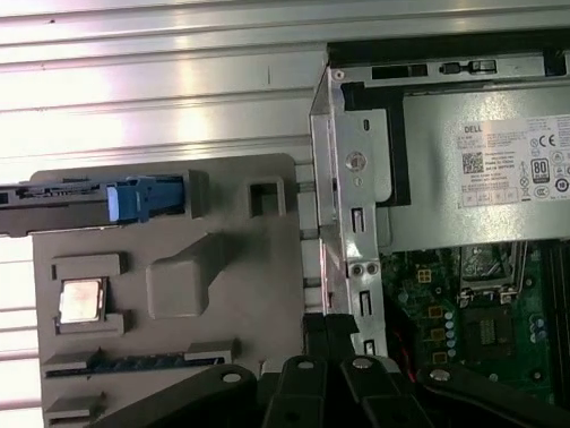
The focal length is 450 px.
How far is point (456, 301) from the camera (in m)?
0.357
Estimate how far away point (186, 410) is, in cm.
9.4
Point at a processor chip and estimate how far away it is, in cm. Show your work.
Pixel: (81, 294)
Endpoints: (60, 301), (103, 301)
Span in the image = 103 - 60 = 43 px
True span ≈ 3.4 cm
Distance from the camera = focal length · true span / span in the image = 450 · 3.4 / 43 = 35.6 cm
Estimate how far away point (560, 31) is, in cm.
21.3
